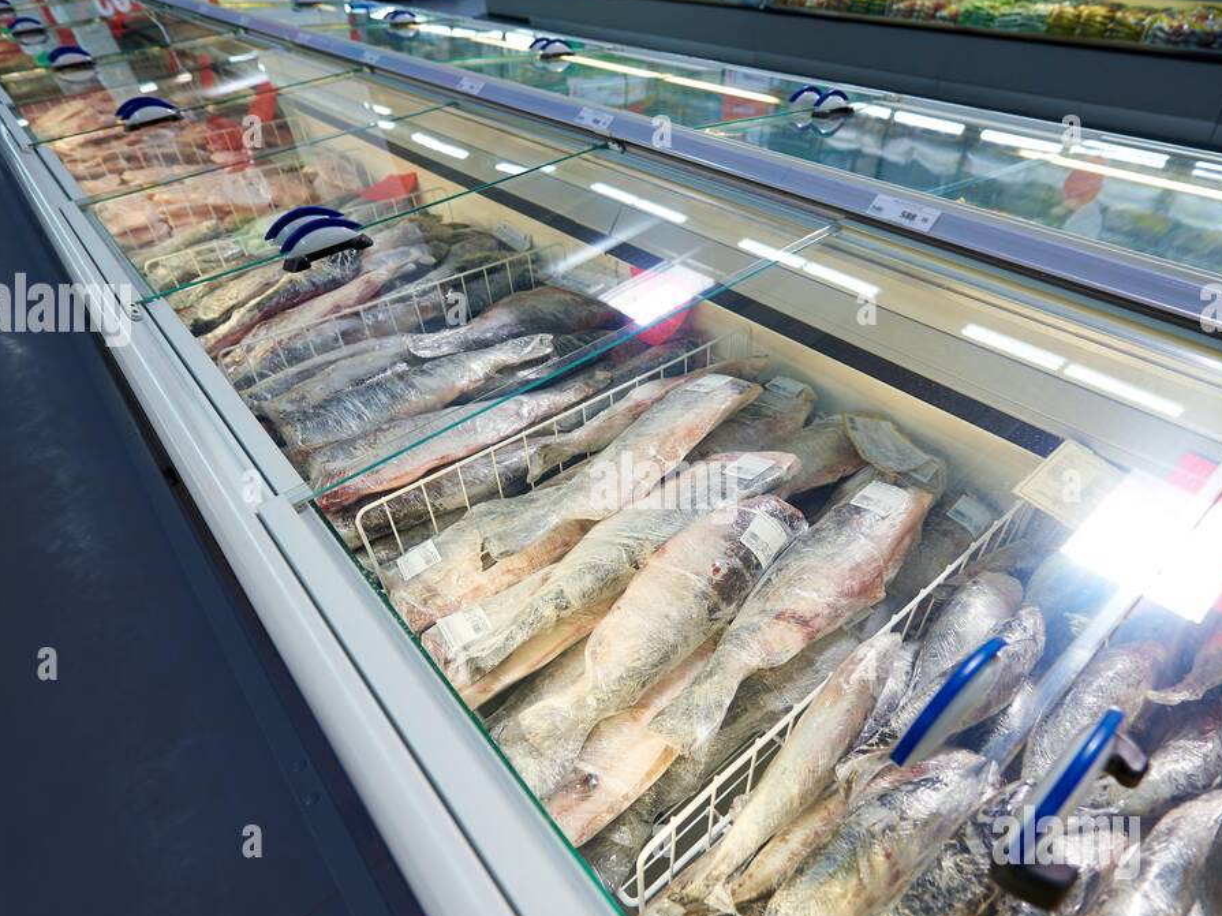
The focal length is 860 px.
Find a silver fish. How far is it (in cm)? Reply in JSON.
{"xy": [605, 559], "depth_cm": 101.3}
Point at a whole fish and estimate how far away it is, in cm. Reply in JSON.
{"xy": [557, 505], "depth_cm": 110.7}
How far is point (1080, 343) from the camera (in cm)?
101.7
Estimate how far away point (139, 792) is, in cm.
119.9
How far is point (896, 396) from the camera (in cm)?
119.7
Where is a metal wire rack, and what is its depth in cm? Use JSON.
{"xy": [765, 747], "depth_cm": 93.8}
